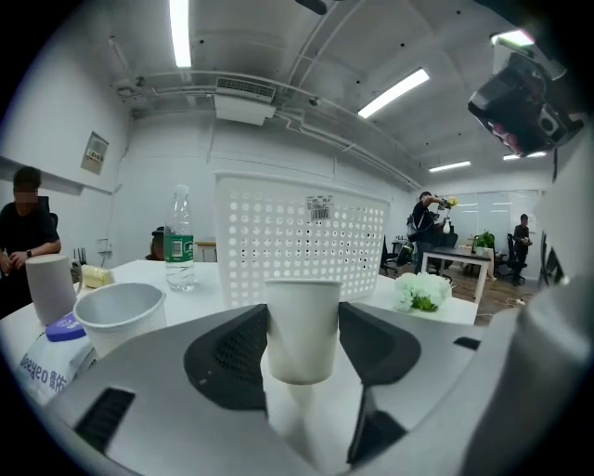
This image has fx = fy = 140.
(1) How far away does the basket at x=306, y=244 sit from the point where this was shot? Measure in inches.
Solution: Roughly 8.5 in from the viewpoint.
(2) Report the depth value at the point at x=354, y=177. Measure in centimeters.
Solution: It's about 327.6 cm away.
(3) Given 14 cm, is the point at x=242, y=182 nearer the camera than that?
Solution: no
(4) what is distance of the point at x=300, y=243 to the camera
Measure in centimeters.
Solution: It's roughly 21.1 cm from the lens.
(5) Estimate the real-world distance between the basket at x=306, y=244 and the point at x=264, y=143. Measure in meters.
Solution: roughly 2.902 m
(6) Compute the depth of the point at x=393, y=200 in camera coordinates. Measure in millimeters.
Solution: That's 4025 mm.
